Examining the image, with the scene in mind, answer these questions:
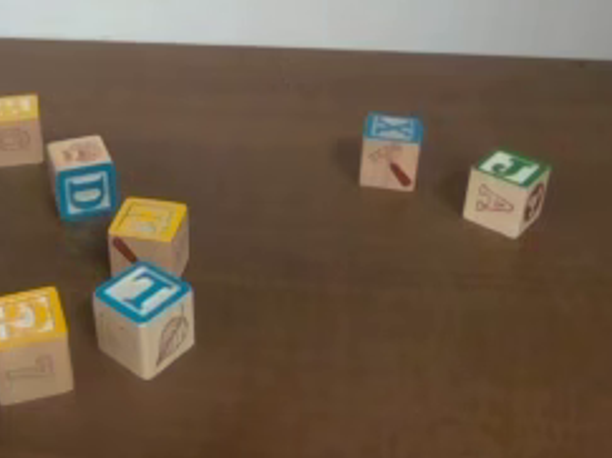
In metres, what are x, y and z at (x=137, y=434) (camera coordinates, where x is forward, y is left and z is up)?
(0.318, 0.065, -0.078)

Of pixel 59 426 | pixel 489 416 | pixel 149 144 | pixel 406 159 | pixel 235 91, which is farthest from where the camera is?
pixel 235 91

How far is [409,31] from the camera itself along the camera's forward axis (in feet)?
2.067

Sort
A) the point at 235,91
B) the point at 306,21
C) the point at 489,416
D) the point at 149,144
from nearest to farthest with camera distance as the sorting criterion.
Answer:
1. the point at 489,416
2. the point at 149,144
3. the point at 235,91
4. the point at 306,21

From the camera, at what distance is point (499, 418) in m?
0.339

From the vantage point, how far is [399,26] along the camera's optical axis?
2.058 feet

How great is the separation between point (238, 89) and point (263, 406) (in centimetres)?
29.2

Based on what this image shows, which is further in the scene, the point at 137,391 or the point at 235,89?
the point at 235,89

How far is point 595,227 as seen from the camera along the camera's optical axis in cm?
45.5

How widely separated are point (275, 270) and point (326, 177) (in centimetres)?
9.4

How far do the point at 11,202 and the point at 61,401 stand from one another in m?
0.154

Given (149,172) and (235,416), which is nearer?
(235,416)

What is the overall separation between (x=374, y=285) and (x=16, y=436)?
176 millimetres

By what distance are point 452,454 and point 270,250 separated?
0.460 ft

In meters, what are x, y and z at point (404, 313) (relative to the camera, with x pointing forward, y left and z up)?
(0.386, -0.043, -0.037)

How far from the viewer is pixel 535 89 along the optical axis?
0.593 metres

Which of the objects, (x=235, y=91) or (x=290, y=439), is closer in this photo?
(x=290, y=439)

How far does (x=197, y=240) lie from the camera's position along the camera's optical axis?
0.423 meters

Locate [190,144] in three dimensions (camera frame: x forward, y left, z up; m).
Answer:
(0.503, 0.073, 0.053)

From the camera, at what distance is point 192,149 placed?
497 millimetres

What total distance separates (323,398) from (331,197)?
5.90 inches

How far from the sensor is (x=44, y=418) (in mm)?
319

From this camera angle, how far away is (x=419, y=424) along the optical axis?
1.092 feet
